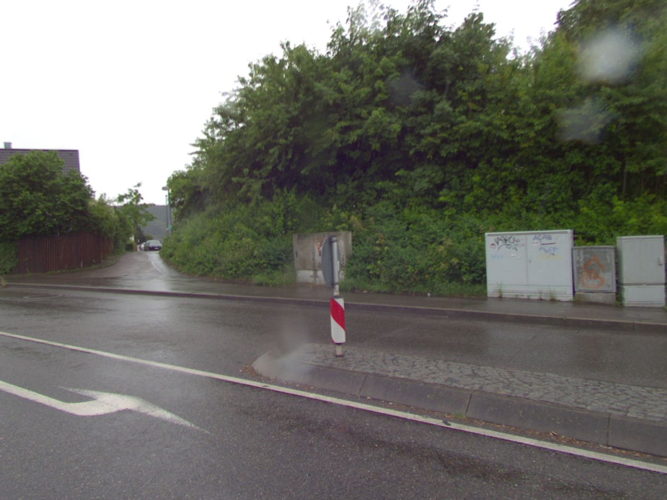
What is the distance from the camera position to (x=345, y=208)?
17293 millimetres

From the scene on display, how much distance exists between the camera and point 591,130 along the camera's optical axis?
46.3ft

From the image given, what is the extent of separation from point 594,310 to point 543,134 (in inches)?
245

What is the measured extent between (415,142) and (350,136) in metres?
2.04

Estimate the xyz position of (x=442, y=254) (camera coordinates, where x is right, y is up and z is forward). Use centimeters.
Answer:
(276, -10, 1359)

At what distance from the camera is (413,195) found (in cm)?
1643

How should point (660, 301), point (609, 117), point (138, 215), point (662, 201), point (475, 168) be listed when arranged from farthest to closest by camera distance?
point (138, 215), point (475, 168), point (662, 201), point (609, 117), point (660, 301)

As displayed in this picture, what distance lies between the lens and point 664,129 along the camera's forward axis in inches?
552

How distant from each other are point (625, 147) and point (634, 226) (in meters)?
2.10

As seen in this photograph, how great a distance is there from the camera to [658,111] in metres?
13.7

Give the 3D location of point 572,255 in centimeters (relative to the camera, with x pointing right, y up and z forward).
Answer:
(523, -10, 1195)

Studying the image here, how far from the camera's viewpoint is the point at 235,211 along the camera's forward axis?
2049 centimetres

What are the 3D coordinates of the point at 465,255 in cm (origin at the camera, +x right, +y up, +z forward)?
(329, -14, 1334)

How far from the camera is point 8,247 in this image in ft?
69.7

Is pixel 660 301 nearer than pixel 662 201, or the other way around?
pixel 660 301

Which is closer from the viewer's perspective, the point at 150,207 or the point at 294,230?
the point at 294,230

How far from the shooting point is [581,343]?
11.8m

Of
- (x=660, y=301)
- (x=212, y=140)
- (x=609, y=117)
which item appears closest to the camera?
(x=660, y=301)

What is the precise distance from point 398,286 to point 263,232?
621 centimetres

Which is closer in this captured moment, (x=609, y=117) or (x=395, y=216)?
(x=609, y=117)

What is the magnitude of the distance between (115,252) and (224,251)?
53.0ft

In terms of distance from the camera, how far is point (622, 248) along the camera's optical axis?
11655mm

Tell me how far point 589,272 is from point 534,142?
183 inches
